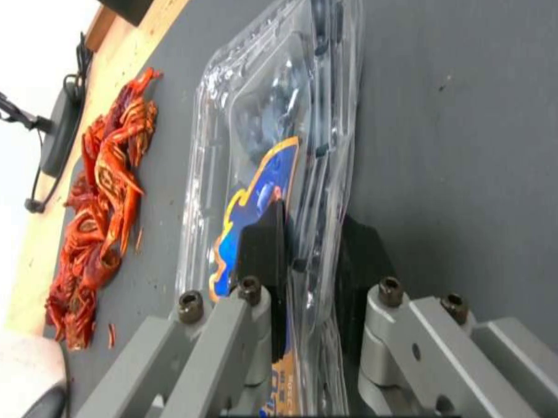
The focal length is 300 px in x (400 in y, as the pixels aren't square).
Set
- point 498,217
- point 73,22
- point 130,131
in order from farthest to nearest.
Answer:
point 73,22, point 130,131, point 498,217

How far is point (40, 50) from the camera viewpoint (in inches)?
24.24

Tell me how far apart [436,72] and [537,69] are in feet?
0.105

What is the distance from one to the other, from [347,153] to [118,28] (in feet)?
1.674

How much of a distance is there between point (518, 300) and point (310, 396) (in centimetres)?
7.3

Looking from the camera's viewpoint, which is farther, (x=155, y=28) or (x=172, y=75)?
(x=155, y=28)

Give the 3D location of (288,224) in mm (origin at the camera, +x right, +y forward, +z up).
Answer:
(4, 126, -5)

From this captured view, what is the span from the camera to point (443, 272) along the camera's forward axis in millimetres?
104

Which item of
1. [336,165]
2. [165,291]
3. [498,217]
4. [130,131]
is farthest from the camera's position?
[130,131]

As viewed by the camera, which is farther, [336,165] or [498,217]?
[336,165]

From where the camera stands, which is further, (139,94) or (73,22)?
(73,22)

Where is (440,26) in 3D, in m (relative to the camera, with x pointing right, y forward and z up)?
(0.067, 0.123, 0.057)

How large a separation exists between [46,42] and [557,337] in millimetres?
807

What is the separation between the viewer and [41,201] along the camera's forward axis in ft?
1.984

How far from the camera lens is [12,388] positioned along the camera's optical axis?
272mm

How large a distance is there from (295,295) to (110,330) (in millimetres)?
226

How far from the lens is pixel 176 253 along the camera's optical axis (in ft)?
0.731

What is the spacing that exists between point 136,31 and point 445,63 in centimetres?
42.9

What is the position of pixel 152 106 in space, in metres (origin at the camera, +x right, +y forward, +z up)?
(-0.127, 0.299, 0.077)

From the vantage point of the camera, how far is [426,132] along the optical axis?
0.118m

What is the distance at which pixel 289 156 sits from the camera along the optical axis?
0.135 m

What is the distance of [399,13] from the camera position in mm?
137

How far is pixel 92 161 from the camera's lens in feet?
1.080
